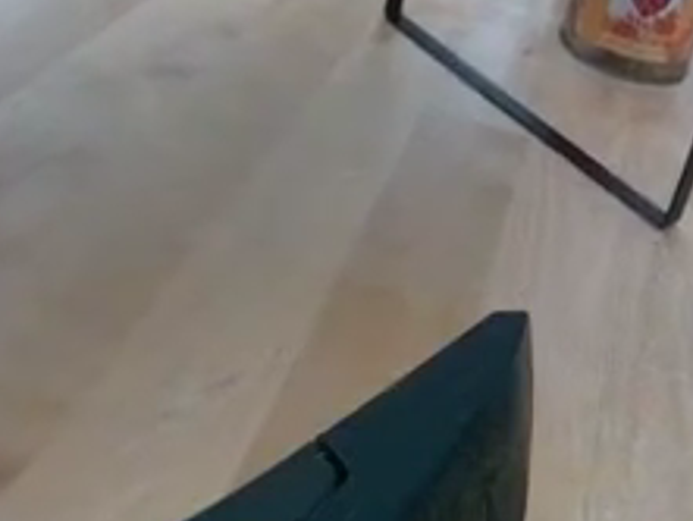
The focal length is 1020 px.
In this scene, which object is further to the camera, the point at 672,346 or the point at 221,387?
the point at 672,346

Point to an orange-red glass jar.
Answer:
[644,1]

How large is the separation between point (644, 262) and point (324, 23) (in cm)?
21.4

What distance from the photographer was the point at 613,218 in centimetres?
41.1

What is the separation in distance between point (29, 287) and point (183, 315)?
4.4 centimetres

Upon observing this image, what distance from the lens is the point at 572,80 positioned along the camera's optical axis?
0.51 metres

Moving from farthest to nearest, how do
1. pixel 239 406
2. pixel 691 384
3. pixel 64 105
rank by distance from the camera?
pixel 64 105, pixel 691 384, pixel 239 406

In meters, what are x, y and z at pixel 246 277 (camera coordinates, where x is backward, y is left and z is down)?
(-0.350, 0.030, 0.005)

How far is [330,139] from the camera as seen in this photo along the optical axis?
425mm

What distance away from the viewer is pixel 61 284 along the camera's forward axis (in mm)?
336

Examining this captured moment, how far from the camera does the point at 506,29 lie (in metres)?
0.55

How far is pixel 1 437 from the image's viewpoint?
0.29 meters

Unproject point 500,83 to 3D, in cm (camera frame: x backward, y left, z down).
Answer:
(-49.5, -7.5, -8.7)

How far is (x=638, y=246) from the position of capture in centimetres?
39.6

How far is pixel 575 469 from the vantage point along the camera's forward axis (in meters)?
0.30

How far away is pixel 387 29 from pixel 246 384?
266 mm

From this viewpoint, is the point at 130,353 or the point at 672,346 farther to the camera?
the point at 672,346

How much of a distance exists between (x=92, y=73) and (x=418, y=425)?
0.38 m
